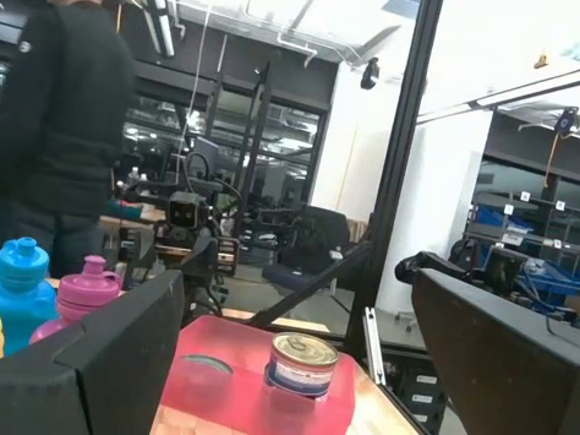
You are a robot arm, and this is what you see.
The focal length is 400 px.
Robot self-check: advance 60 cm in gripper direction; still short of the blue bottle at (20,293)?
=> no
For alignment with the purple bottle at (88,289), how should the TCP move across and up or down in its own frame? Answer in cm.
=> 15.5 cm to the left / 10.6 cm down
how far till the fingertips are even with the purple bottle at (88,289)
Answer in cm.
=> 18.0 cm
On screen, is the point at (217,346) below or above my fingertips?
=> below
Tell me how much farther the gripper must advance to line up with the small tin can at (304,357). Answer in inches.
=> 11.7 in
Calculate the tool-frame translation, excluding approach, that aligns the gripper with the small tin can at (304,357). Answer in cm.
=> 3.1 cm to the right / 26.7 cm down
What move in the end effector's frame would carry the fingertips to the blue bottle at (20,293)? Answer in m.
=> 0.271 m to the left / 0.159 m down / 0.262 m forward
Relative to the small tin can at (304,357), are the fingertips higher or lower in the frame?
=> higher
